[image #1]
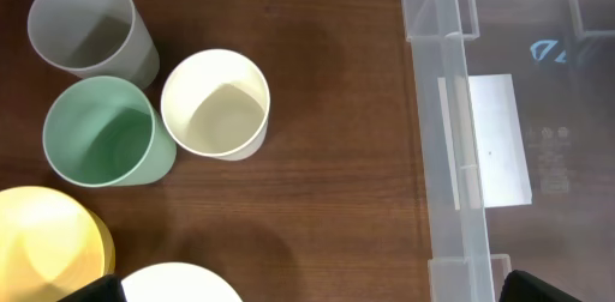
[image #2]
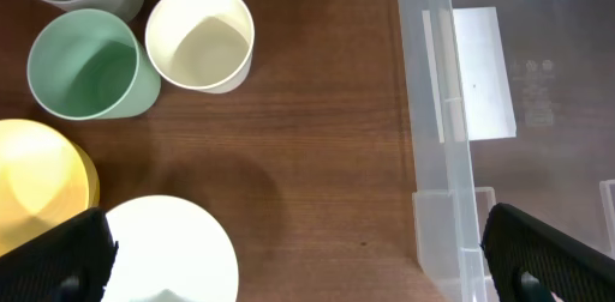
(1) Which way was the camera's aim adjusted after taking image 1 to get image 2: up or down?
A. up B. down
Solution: B
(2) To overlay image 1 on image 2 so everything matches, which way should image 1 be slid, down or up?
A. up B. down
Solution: A
